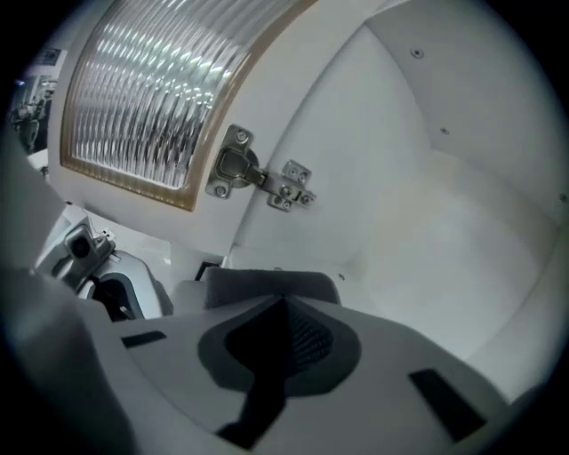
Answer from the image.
How far is the hinge near (242, 175) from me, looking through this camera, in centimeters? Just the number.
10.6
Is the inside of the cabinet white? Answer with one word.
Yes
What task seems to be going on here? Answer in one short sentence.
The gripper seems to be opening or closing a cabinet door, or reaching into the cabinet.
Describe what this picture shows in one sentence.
A fisheye view from a gripper shows an open white cabinet with a ribbed glass door panel and a metal hinge, with the gripper's light grey body in the foreground.
